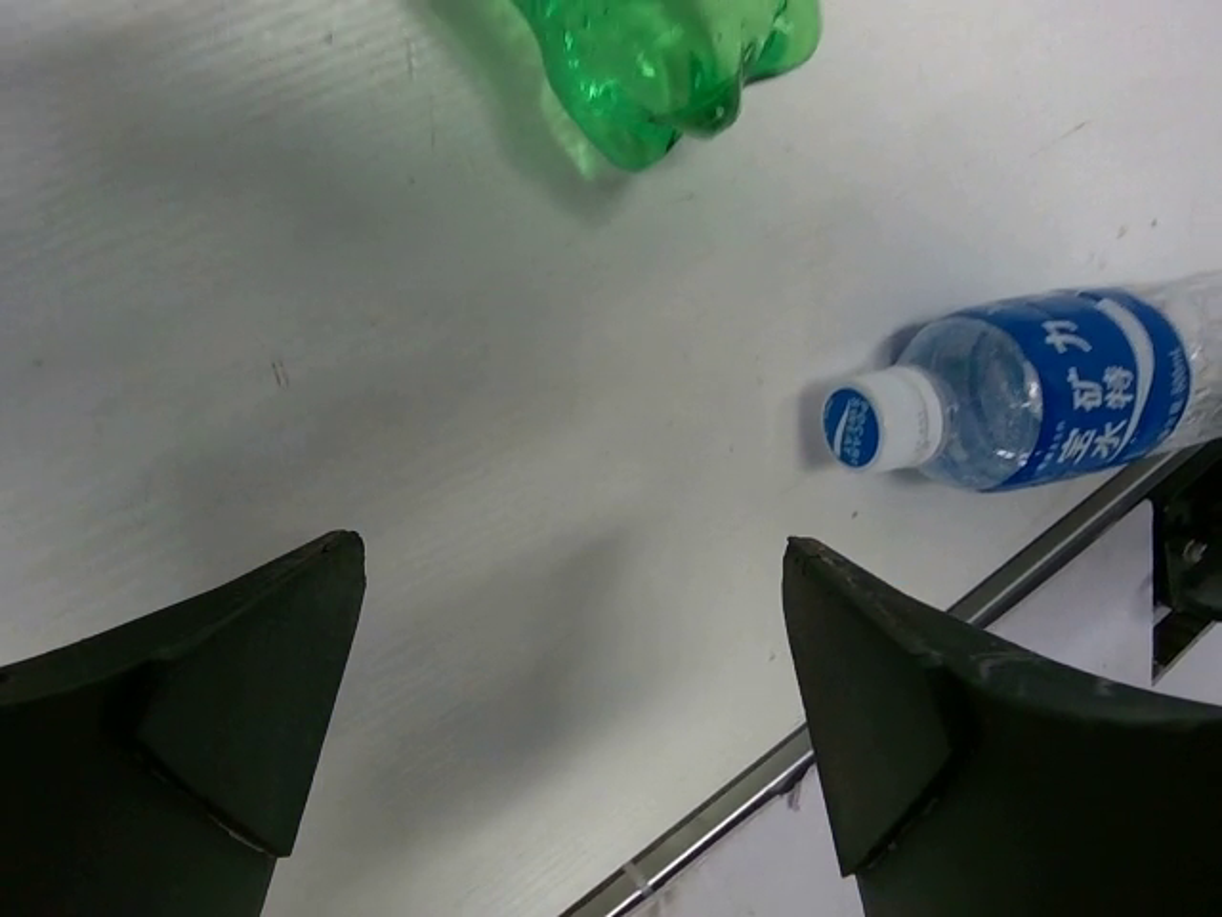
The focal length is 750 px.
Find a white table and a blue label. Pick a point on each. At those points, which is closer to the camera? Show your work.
White table: pixel (382, 287), depth ~ 18.7 cm
Blue label: pixel (1041, 388), depth ~ 21.8 cm
Compare the depths: 18.7 < 21.8
Closer: white table
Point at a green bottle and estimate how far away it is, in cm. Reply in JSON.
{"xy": [659, 65], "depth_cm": 16.3}
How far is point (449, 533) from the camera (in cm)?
20.9
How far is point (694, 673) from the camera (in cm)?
25.8
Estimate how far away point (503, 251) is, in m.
0.198
